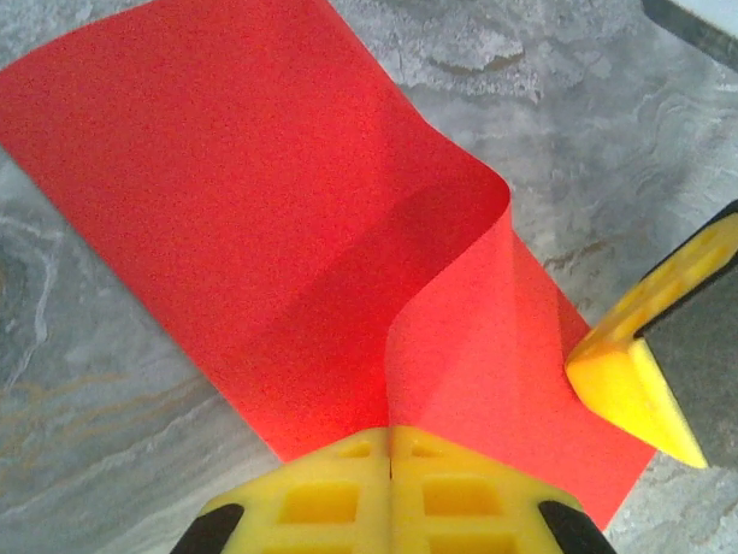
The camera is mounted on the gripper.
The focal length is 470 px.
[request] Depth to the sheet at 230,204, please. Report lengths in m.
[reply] Looks like 0.126 metres.
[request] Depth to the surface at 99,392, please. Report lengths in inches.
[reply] About 4.3 inches from the camera.
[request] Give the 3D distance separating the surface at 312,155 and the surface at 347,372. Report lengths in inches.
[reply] Just about 2.4 inches.
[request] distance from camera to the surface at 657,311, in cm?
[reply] It's 11.6 centimetres away.
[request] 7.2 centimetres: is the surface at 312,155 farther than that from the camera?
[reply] yes
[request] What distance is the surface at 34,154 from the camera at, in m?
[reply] Close to 0.115 metres.
